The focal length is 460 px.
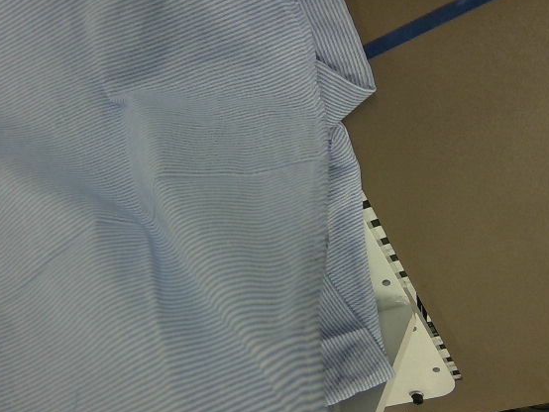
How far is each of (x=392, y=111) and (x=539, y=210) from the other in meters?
0.136

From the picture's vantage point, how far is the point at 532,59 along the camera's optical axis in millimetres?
279

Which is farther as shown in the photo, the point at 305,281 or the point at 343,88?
the point at 343,88

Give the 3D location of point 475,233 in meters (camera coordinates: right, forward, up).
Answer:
(0.155, 0.355, -0.021)

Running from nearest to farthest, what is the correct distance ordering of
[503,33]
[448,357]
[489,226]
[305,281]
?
[305,281] < [503,33] < [489,226] < [448,357]

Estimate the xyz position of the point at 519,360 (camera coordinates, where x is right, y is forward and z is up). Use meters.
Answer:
(0.227, 0.426, -0.142)

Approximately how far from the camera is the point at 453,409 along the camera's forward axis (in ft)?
1.564

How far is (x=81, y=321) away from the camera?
23.6cm

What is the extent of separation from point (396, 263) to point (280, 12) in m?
0.221

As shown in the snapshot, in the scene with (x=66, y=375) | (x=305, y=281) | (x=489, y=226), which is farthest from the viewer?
(x=489, y=226)

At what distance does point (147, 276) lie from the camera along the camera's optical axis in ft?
0.773

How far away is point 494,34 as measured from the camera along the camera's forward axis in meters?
0.273

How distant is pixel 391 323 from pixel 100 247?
0.246m

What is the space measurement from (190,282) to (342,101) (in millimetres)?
160

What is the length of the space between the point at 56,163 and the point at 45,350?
11.5 centimetres

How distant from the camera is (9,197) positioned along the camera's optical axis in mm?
287

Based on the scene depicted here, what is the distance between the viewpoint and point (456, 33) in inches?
10.85

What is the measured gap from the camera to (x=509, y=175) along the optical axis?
32.4 cm

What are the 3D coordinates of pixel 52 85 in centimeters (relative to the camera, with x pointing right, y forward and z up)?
(-14.0, 28.7, 7.6)

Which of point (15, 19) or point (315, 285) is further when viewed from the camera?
point (15, 19)

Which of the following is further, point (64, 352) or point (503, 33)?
point (503, 33)

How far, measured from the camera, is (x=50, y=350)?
0.236 m

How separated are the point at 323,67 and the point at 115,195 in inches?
6.00
